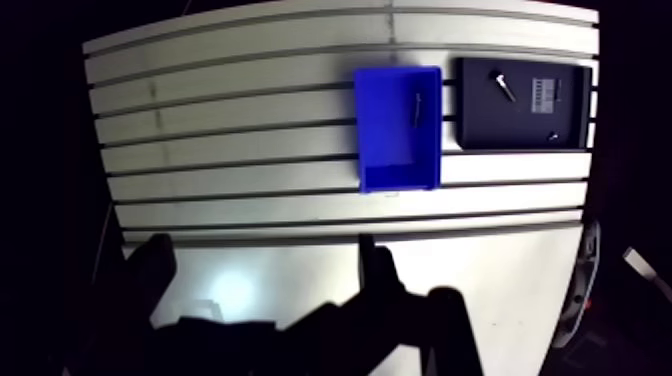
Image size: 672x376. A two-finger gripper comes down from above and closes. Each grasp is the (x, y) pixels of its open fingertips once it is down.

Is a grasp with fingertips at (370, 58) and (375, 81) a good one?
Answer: Yes

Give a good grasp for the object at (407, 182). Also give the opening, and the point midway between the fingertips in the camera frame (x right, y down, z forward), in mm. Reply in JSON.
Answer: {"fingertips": [[412, 131], [451, 130]], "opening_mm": 52, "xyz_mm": [128, -86, 476]}

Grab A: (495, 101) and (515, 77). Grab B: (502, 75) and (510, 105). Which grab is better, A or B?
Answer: A

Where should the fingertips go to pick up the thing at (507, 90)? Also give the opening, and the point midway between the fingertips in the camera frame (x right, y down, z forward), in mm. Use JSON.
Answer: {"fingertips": [[494, 95], [514, 75]], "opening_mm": 42, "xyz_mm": [240, -157, 478]}

